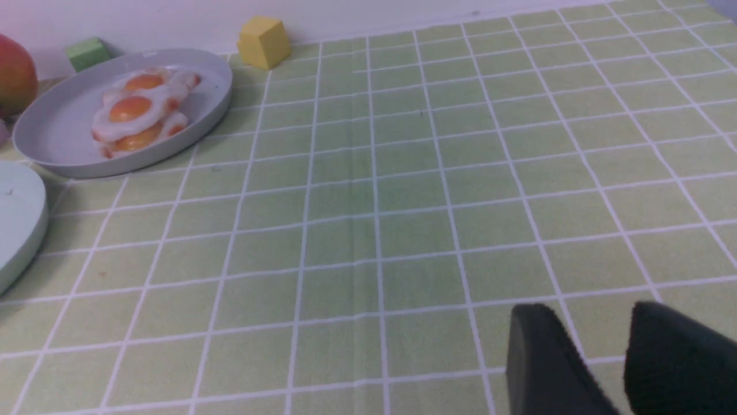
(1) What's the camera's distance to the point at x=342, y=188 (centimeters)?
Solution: Approximately 37.0 cm.
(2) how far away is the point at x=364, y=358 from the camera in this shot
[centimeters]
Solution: Approximately 26.9 cm.
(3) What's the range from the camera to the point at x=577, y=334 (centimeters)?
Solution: The camera is 26.5 cm from the point at x=577, y=334.
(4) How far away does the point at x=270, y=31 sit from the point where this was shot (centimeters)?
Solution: Maybe 49.7 cm.
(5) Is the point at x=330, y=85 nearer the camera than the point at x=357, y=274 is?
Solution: No.
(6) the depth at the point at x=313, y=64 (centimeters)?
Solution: The depth is 50.9 cm.
